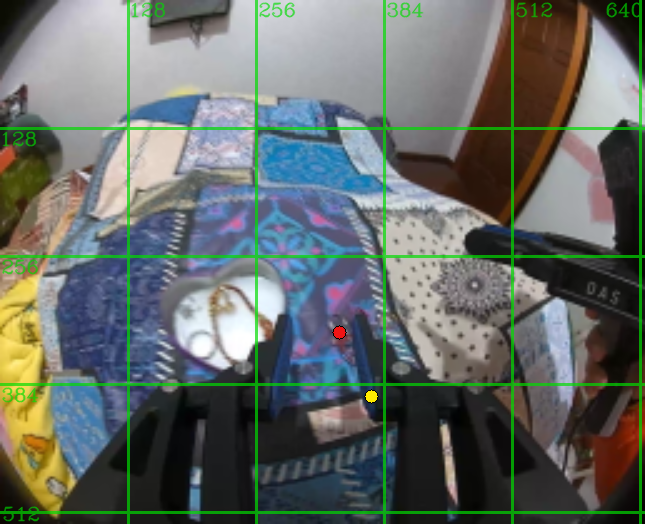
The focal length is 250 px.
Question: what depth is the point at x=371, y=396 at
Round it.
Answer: 0.07 metres

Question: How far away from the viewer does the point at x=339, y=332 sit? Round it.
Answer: 0.21 metres

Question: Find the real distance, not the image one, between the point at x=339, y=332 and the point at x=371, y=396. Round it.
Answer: 0.14 metres

